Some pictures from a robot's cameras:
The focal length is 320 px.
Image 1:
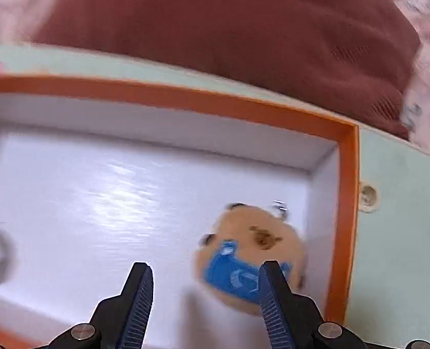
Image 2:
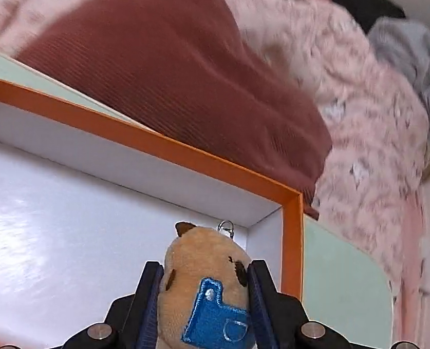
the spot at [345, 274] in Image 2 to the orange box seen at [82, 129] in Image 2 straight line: 262 mm.
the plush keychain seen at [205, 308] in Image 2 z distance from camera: 99 mm.
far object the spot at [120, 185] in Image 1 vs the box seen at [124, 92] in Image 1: The spot at [120, 185] in Image 1.
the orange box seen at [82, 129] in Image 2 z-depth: 168 mm.
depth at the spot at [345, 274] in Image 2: 279 mm.
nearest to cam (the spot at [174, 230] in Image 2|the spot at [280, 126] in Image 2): The spot at [174, 230] in Image 2.
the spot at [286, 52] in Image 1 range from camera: 196 mm.
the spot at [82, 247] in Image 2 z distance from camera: 186 mm.
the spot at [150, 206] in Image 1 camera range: 181 mm.
